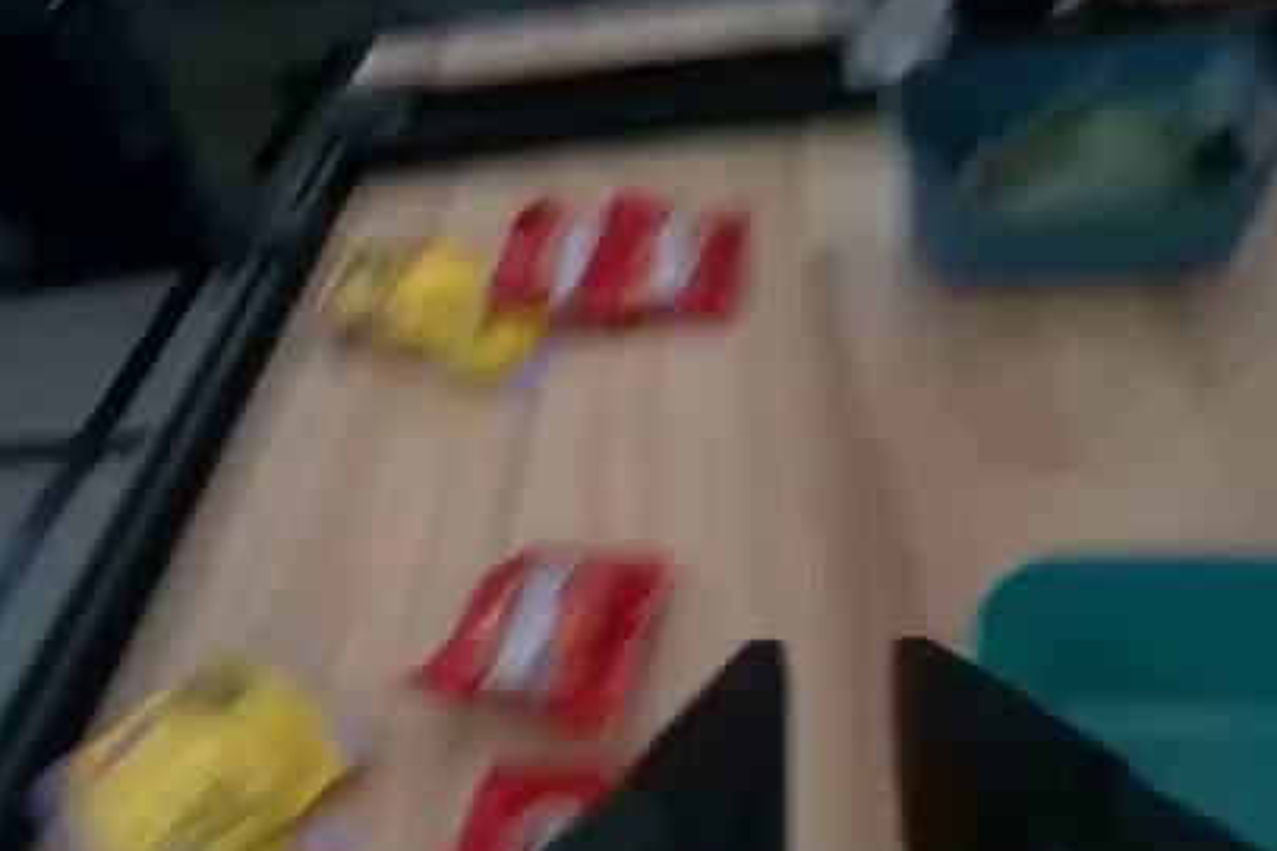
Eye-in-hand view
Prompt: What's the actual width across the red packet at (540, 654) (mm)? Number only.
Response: 57

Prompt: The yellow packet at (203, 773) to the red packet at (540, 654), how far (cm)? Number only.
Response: 10.3

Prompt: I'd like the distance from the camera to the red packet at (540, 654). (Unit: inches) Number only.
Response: 12.0

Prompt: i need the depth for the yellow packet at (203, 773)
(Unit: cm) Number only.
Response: 29.7

